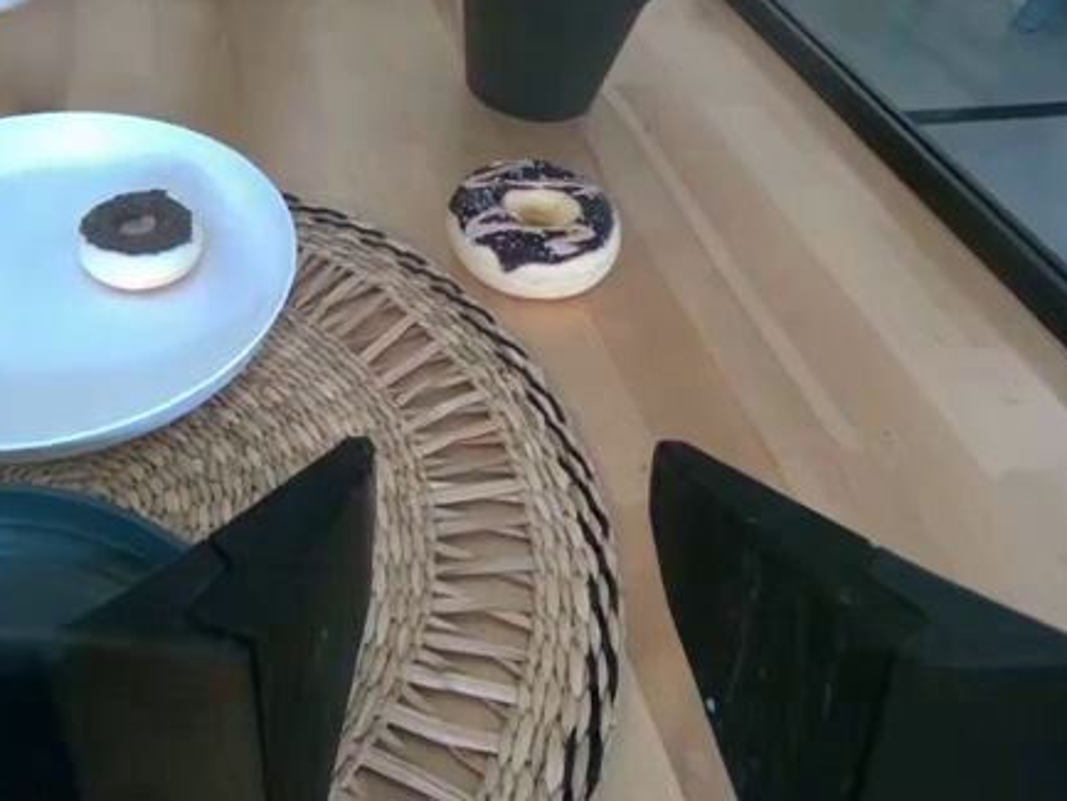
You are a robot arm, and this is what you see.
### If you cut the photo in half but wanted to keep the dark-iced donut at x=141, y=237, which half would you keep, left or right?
Left.

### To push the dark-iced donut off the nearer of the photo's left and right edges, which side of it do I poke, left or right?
Right.

